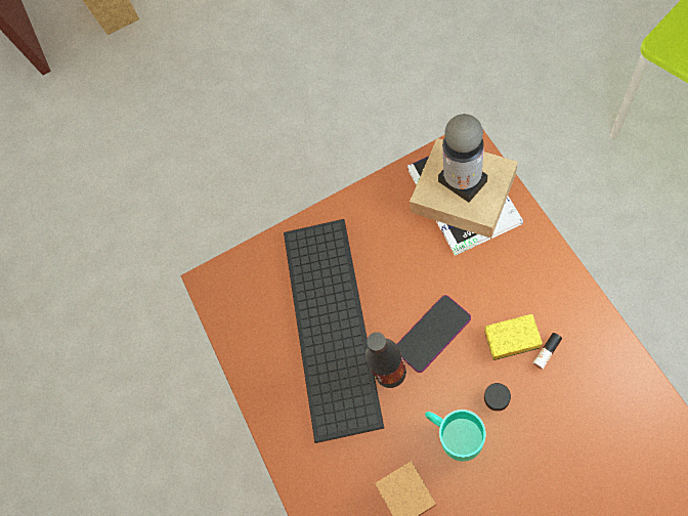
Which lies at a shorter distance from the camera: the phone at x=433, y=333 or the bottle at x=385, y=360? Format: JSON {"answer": "bottle"}
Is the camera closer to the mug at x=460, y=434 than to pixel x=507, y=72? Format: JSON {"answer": true}
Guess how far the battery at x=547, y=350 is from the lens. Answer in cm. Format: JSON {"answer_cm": 119}
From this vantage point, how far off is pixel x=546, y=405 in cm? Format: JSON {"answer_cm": 117}
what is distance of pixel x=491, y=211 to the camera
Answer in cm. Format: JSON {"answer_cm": 126}
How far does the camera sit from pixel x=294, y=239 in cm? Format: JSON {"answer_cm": 136}
